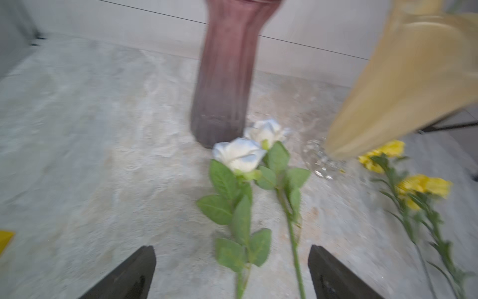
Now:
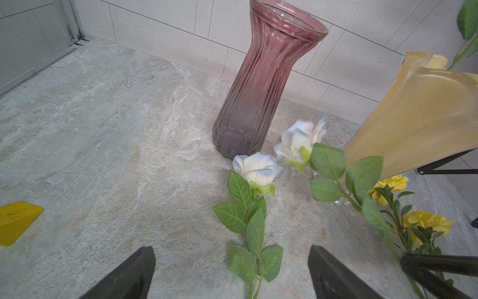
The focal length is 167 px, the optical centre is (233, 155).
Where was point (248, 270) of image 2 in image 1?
[236, 260]
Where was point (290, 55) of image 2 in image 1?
[252, 23]
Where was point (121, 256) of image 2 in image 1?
[102, 268]
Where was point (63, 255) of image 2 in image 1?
[41, 276]
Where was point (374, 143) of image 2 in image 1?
[361, 112]
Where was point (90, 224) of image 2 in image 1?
[66, 240]
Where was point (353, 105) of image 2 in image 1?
[345, 69]
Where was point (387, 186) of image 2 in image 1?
[382, 153]
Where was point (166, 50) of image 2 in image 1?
[133, 37]
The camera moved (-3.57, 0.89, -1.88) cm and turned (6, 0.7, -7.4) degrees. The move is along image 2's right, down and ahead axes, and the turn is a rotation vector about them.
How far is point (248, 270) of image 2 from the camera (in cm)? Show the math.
Same point in image 1: (236, 260)
Lens distortion: small, but non-square pixels can throw off triangulation
Depth by eye: about 21.0 cm
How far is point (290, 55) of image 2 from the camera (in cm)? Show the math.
Same point in image 1: (252, 23)
Lens distortion: small, but non-square pixels can throw off triangulation
Depth by eye: about 18.9 cm
